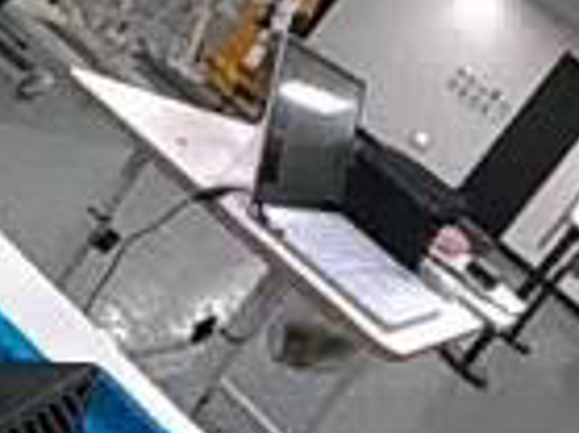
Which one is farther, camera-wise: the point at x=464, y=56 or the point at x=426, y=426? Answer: point at x=464, y=56
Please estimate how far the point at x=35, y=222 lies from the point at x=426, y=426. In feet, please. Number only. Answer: 5.4
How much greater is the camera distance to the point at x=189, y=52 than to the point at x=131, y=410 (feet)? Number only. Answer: 18.1
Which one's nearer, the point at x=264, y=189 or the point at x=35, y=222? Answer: point at x=264, y=189
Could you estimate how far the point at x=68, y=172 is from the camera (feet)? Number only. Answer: 10.5
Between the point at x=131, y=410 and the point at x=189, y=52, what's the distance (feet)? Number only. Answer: 18.5
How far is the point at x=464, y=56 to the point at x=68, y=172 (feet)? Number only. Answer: 19.1
